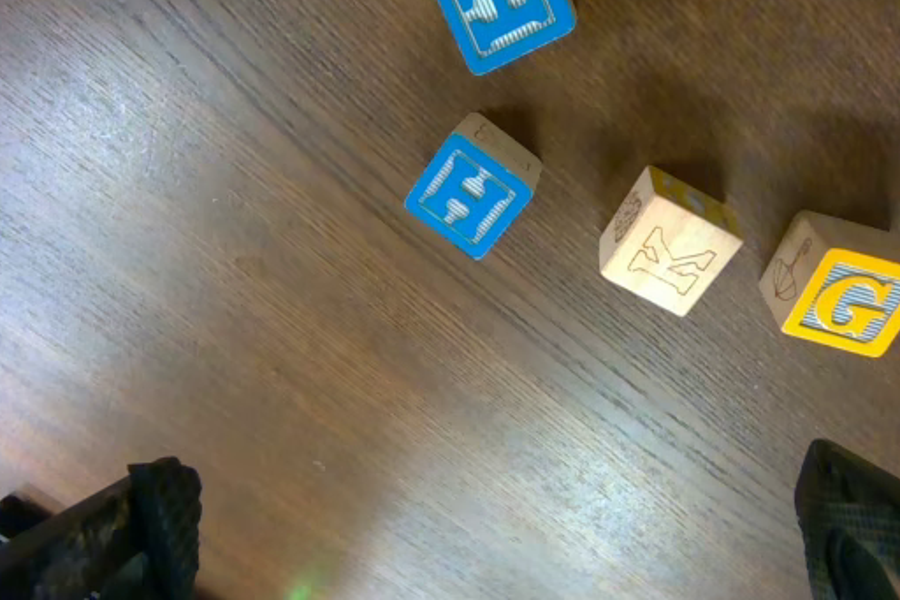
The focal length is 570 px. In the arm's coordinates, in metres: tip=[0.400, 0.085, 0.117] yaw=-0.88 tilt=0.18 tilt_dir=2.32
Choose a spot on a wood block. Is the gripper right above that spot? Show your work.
Wood block: at (670, 240)
Going straight down, the gripper lands at: (542, 225)
Error right in the picture ≈ 0.040 m
Error up in the picture ≈ 0.011 m, after correcting for the viewing angle (in raw pixels, the point is below the landing spot)
Picture right, in the arm's axes = (cos(yaw), sin(yaw)) = (cos(-0.88), sin(-0.88)) = (0.637, -0.771)
Picture up, in the arm's axes = (-sin(yaw), cos(yaw)) = (0.771, 0.637)
Move = error right × picture right + error up × picture up = 0.040 × (0.637, -0.771) + 0.011 × (0.771, 0.637) = (0.034, -0.024) m
Target = tip + move = (0.400, 0.085) + (0.034, -0.024) = (0.434, 0.061) m
Length of the move = √(0.034² + (-0.024)²) = 0.042 m
Lined up (within 0.02 m)? 0.042 ≥ 0.02, so no
